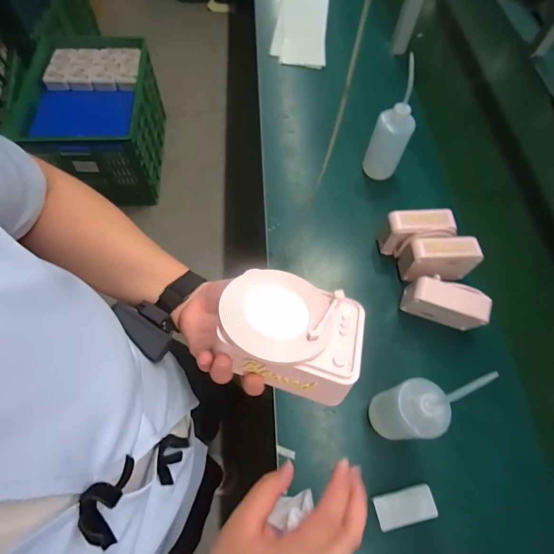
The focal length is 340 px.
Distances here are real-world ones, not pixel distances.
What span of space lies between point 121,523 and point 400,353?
0.543 metres

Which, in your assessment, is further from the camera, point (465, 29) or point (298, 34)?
point (465, 29)

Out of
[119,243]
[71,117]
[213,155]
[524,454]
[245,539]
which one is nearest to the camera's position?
[245,539]

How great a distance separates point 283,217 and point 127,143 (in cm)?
87.8

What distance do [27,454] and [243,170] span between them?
1.697m

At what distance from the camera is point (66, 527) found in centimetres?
18.6

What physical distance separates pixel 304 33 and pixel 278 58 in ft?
0.378

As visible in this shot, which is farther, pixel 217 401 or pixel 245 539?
pixel 217 401

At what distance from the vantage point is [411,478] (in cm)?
58.1

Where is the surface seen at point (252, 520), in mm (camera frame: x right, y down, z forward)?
(-19, 192, 269)

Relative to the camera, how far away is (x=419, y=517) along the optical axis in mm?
504

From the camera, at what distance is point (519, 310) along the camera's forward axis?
0.671 meters

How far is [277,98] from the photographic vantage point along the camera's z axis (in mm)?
904

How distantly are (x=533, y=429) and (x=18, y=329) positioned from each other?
2.450 ft

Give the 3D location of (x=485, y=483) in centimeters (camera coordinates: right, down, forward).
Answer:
(34.4, 34.0, 56.0)

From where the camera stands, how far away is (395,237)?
2.151 ft

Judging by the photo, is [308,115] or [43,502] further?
[308,115]

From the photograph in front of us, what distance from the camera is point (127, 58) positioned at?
59.42 inches

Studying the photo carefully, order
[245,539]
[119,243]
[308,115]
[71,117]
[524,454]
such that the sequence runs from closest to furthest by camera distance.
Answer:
1. [245,539]
2. [119,243]
3. [524,454]
4. [308,115]
5. [71,117]

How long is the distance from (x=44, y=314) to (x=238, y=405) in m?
0.895

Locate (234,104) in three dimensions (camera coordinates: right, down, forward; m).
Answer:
(-0.240, -0.974, 1.918)

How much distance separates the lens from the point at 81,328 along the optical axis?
8.42 inches

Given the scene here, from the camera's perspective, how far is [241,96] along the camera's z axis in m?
1.903
